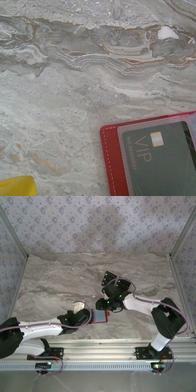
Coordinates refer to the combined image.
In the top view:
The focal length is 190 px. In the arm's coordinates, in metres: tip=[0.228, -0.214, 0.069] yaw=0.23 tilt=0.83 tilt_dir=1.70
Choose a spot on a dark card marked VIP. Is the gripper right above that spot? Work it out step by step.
Dark card marked VIP: pixel (168, 178)
Where the gripper would land: (123, 188)
Error right in the picture ~ 0.033 m
Error up in the picture ~ 0.007 m
Picture right, in the arm's axes = (cos(yaw), sin(yaw)) = (cos(0.23), sin(0.23)) = (0.974, 0.228)
Picture up, in the arm's axes = (-sin(yaw), cos(yaw)) = (-0.228, 0.974)
Move = error right * picture right + error up * picture up = 0.033 * (0.974, 0.228) + 0.007 * (-0.228, 0.974) = (0.031, 0.014) m
New position = tip + move = (0.228, -0.214) + (0.031, 0.014) = (0.259, -0.200) m
Distance to move = sqrt(0.031**2 + 0.014**2) = 0.034 m
Lined up (within 0.02 m)? 0.034 >= 0.02, so no
